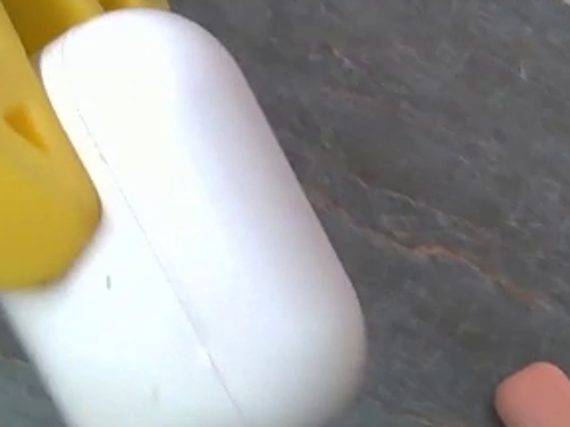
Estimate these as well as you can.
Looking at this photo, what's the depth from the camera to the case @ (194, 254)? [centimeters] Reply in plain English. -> Approximately 9.5 cm.
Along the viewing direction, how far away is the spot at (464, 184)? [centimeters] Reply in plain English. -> Its depth is about 50.6 cm.
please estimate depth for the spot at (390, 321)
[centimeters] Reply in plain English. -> Roughly 44.4 cm.
